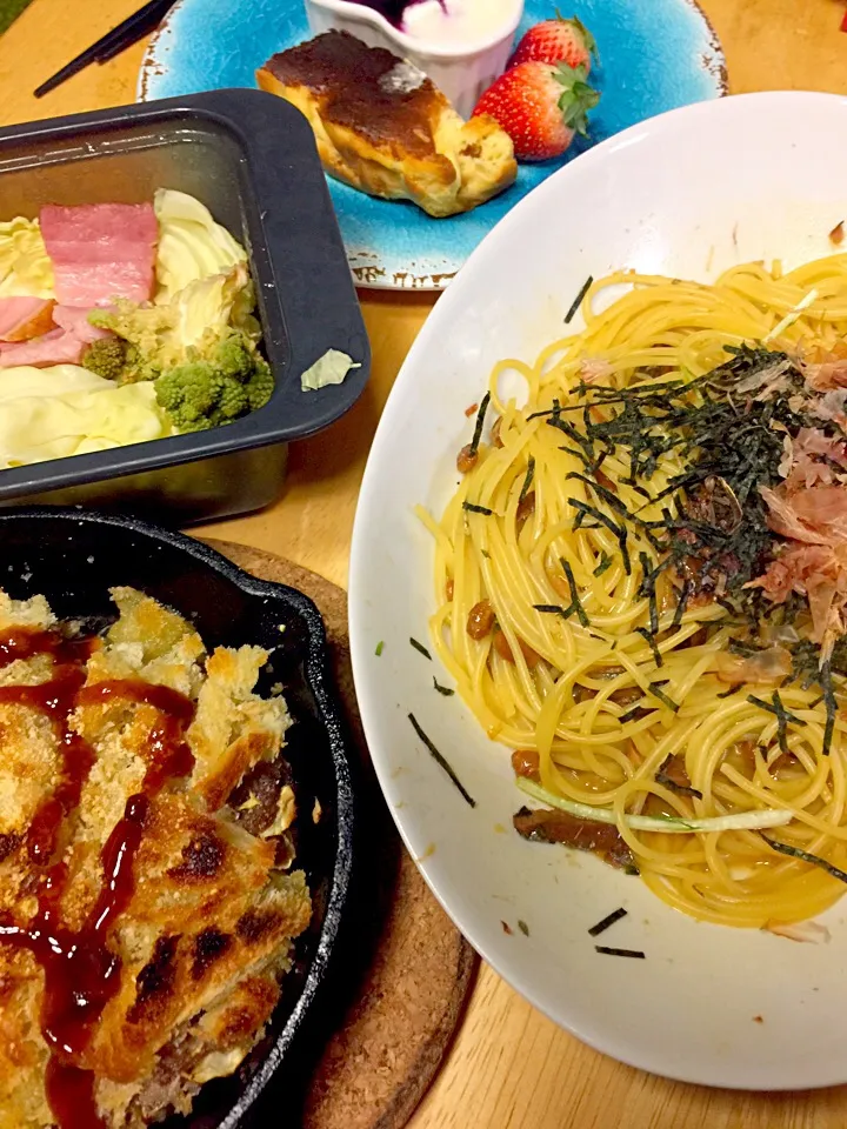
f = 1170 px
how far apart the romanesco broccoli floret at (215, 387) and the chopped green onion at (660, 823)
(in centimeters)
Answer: ~17.6 cm
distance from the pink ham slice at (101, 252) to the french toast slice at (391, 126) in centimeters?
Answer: ~10.5 cm
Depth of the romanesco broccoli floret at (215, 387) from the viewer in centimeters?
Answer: ~34.4 cm
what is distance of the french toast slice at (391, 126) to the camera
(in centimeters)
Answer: ~39.1 cm
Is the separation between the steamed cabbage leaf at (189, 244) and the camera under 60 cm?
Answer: Yes
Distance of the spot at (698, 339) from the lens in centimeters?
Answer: ~35.1 cm
